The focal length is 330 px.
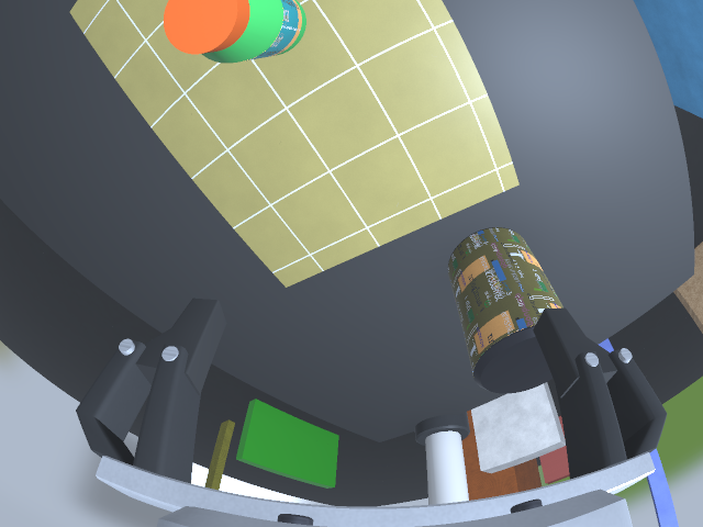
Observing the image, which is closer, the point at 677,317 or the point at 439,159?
the point at 439,159

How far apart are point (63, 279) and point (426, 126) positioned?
6.936 ft

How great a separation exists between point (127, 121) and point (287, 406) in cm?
208.5

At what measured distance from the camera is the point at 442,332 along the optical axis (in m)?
0.323

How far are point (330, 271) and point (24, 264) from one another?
2.330 meters

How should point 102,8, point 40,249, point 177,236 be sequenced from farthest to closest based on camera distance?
point 40,249, point 177,236, point 102,8

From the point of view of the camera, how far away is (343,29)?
0.525 ft

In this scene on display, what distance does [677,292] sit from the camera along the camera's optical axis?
1066 millimetres

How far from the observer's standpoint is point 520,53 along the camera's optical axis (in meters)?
0.160

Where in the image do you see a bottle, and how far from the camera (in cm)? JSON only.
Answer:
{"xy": [235, 27], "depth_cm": 8.7}

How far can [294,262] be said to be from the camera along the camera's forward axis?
0.273 meters

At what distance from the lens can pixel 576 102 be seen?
0.568 feet

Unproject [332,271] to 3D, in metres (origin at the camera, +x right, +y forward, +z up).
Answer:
(-0.017, 0.279, -0.007)

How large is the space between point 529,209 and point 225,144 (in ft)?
0.775

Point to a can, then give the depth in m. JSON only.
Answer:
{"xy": [501, 309], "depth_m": 0.180}

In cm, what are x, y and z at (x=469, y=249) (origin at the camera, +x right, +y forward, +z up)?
(8.9, 23.5, 1.0)

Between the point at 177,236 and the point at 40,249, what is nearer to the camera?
the point at 177,236

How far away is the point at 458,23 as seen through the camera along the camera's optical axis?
0.154 meters

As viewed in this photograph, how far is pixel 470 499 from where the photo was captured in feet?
4.875
